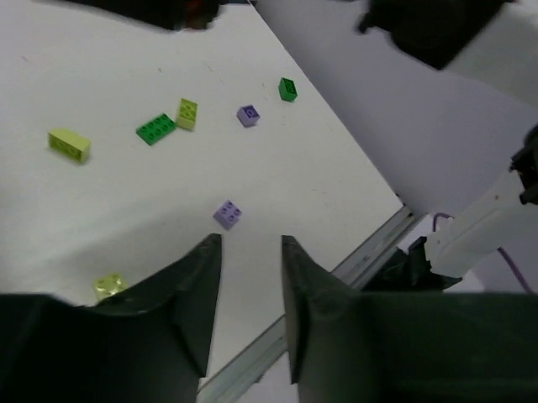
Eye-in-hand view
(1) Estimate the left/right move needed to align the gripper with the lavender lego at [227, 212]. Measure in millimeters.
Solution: Best guess: 52 mm left.
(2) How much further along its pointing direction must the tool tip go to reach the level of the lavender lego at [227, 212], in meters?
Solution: About 0.236 m, forward only.
